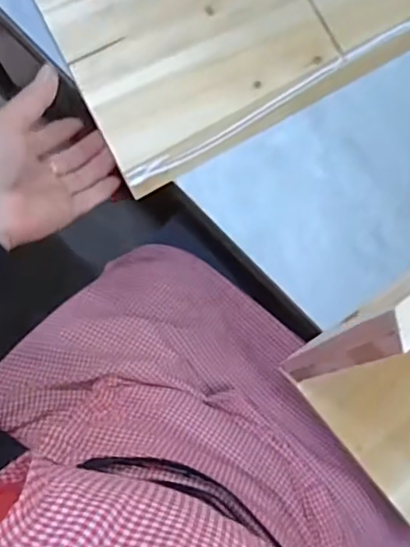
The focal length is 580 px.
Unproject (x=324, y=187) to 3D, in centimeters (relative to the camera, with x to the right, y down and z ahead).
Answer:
(9.8, -6.9, 46.7)

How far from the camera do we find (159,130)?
45.6cm

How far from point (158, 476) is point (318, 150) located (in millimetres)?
284

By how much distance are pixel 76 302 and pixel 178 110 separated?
19.5 cm

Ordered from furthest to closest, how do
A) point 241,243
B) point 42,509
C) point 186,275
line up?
point 186,275, point 241,243, point 42,509

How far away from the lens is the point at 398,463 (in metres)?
0.41

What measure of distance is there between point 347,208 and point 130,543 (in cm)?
33.2

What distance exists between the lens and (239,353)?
0.57 meters

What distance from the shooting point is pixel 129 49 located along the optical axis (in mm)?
472

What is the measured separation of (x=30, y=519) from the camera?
195 mm

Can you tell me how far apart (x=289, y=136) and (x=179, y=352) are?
0.22 m

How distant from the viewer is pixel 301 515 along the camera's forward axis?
474mm

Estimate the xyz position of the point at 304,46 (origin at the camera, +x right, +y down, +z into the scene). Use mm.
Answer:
(81, -182, 473)

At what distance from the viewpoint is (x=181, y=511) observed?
23.2 cm

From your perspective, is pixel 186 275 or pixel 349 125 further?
pixel 186 275

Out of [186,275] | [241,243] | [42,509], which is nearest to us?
[42,509]

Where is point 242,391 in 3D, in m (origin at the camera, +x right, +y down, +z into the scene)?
(0.037, 0.116, 0.551)

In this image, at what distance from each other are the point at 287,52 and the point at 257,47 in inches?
0.95

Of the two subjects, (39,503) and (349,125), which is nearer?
(39,503)

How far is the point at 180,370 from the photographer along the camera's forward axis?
0.53m

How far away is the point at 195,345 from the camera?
0.55 m

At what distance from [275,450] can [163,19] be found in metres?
0.38
